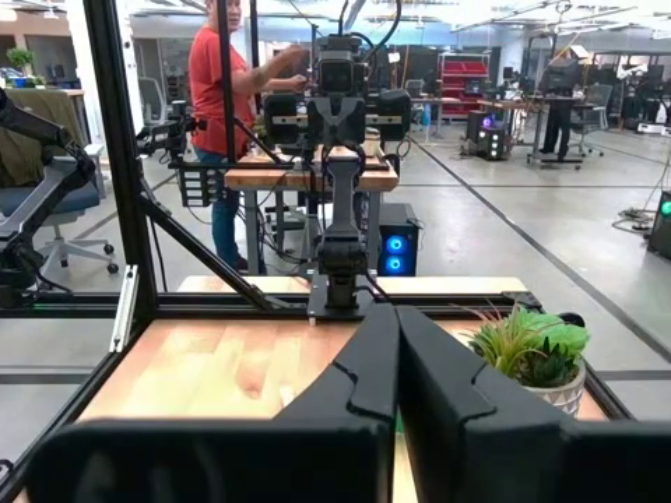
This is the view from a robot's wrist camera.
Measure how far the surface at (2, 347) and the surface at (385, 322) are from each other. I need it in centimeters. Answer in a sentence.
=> I'd say 264.0cm.
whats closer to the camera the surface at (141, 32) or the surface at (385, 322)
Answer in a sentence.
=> The surface at (385, 322) sits closer.
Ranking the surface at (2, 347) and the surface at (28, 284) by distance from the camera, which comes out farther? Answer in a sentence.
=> It would be the surface at (2, 347).
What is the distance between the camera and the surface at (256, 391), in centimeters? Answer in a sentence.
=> The surface at (256, 391) sits about 65.3cm away.
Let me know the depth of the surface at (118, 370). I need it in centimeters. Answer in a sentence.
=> It's about 69.9cm away.
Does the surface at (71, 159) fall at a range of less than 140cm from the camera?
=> yes
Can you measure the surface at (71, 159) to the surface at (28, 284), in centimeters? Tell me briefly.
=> About 27.3cm, straight-line.
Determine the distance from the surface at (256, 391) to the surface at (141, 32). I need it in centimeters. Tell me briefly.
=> approx 500.5cm
